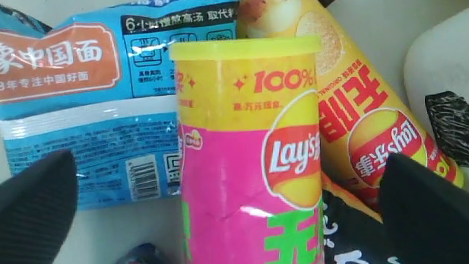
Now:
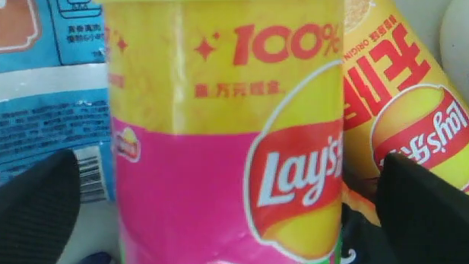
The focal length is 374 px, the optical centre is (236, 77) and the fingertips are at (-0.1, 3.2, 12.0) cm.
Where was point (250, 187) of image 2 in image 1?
[265, 161]
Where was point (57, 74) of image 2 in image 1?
[130, 103]
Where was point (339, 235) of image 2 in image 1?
[320, 198]
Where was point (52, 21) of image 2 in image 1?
[129, 68]
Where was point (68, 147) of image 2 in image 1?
[134, 155]
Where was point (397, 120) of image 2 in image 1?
[365, 134]
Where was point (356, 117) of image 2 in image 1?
[336, 132]
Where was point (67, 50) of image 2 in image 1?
[137, 87]
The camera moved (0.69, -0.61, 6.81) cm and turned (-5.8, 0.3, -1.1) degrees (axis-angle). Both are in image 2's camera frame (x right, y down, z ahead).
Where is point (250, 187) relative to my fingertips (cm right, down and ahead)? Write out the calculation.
In image 1: (265, 161)
Lens distortion: small
Without the rotation = (265, 161) rotated by (5.8, -0.3, 1.1) degrees = (261, 122)
Shift in y = 122 − 187 = -65 px
Pixels from centre = 122 − 77 = 45 px
Depth = (focal length × move down − pixels from centre × move ahead) ÷ shift = (374 × (-0.61) − 45 × 6.81) ÷ (-65) = (-228.14 − 306.45) ÷ (-65) = -534.59 ÷ (-65) = 8.2 cm
Right of the camera = (x − centre x) × depth ÷ focal length = (250 − 236) × 8.2 ÷ 374 = 0.3 cm
Down from the camera = (y − centre y) × depth ÷ focal length = (187 − 77) × 8.2 ÷ 374 = 2.4 cm
Offset = (right, down, depth) − fingertips = (0.3, 2.4, 8.2) − (-0.1, 3.2, 12.0) = (0.4, -0.8, -3.8) cm
Between the fingers? no
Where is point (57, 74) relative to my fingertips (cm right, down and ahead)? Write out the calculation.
In image 1: (130, 103)
Lens distortion: small
Without the rotation = (130, 103) rotated by (5.8, -0.3, 1.1) degrees = (128, 63)
Shift in x = 128 − 57 = 71 px
Pixels from centre = 128 − 236 = -108 px
Depth = (focal length × move right − pixels from centre × move ahead) ÷ shift = (374 × 0.69 − (-108) × 6.81) ÷ 71 = (258.06 − (-735.48)) ÷ 71 = 993.54 ÷ 71 = 14.0 cm
Right of the camera = (x − centre x) × depth ÷ focal length = (57 − 236) × 14.0 ÷ 374 = -6.7 cm
Down from the camera = (y − centre y) × depth ÷ focal length = (74 − 77) × 14.0 ÷ 374 = -0.1 cm
Offset = (right, down, depth) − fingertips = (-6.7, -0.1, 14.0) − (-0.1, 3.2, 12.0) = (-6.6, -3.3, 2.0) cm
Between the fingers? no
